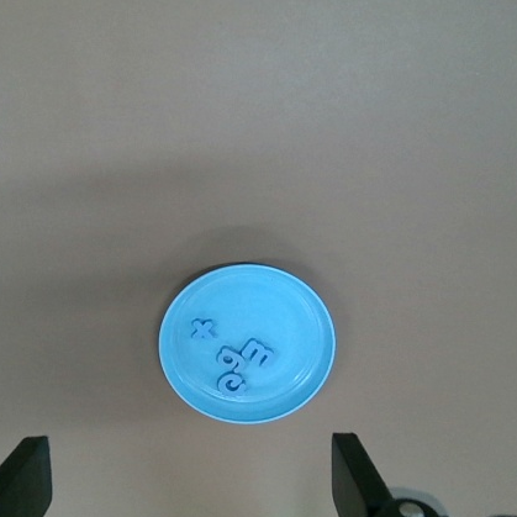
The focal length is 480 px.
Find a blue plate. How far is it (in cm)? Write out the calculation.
Location: (246, 333)
Edges: (159, 344), (335, 344)
Span in pixels = 335 − 159 = 176 px
Real span ≈ 19.6 cm
Depth = focal length × real span / span in pixels = 480 × 19.6 / 176 = 53.5 cm
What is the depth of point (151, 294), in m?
0.54
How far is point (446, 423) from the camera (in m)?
0.59
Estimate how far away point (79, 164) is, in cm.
50.0
